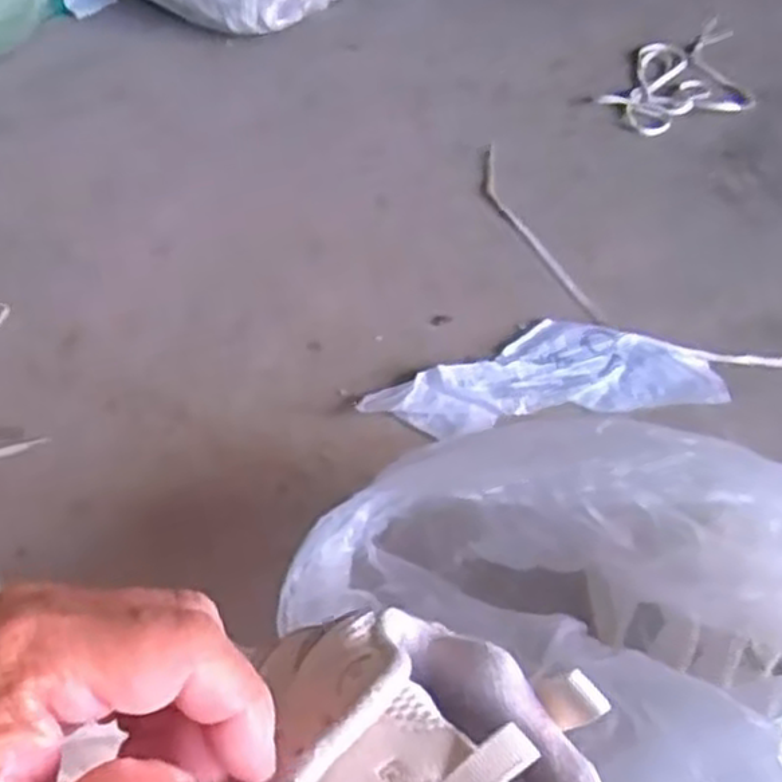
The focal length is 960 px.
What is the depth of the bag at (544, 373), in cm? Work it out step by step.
Edge pixels: (358, 409), (710, 364)
Real size ≈ 32.9 cm
Size in pixels = √((710 - 358)² + (409 - 364)²) = 355 px
Depth = focal length · real size / size in pixels = 960 · 32.9 / 355 = 89.0 cm
